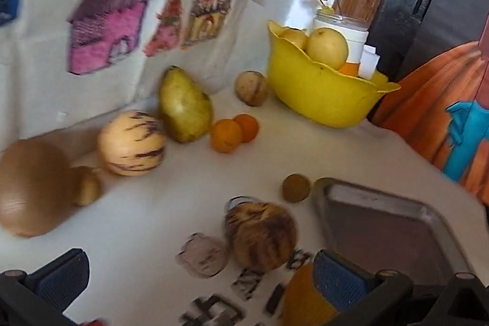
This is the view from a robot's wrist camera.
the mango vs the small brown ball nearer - The mango.
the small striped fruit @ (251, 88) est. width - 1.9in.
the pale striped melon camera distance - 10.1in.
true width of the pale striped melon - 2.1in.
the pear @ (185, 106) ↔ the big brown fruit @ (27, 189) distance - 6.8in.
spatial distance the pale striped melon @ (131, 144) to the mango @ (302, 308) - 6.4in.
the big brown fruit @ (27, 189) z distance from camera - 7.3in.
